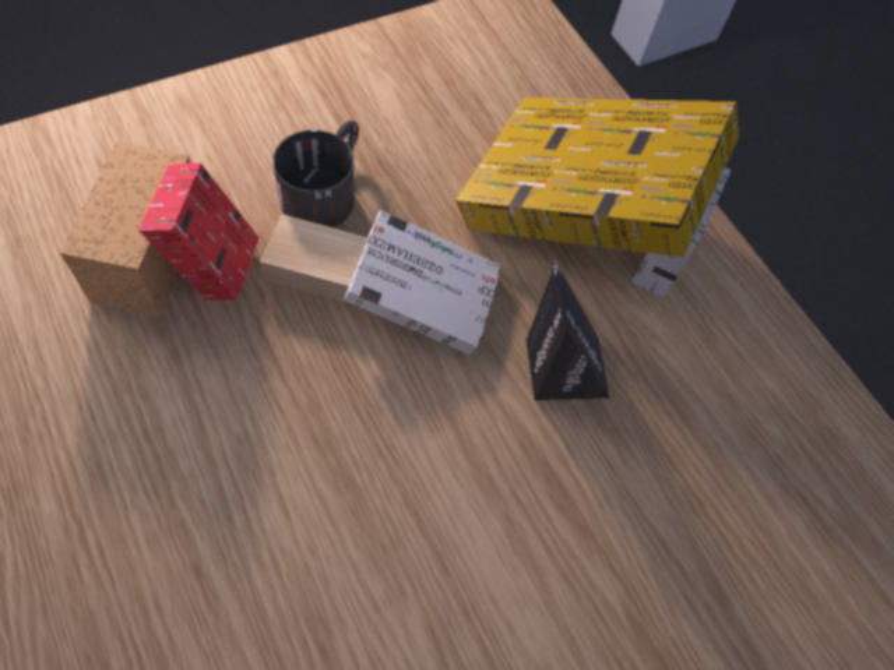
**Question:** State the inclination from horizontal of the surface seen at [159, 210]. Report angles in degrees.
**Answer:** 22

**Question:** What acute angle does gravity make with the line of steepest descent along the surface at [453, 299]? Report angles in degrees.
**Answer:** 74

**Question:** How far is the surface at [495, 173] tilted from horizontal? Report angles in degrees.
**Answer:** 27

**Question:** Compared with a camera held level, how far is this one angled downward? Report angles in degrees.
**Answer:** 61

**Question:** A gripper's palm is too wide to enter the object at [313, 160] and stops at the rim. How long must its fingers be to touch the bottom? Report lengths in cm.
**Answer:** 5

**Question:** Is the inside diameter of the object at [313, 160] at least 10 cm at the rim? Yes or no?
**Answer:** no

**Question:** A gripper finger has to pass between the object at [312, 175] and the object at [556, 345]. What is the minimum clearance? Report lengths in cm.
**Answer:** 20

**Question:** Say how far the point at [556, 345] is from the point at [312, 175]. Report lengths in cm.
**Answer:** 31

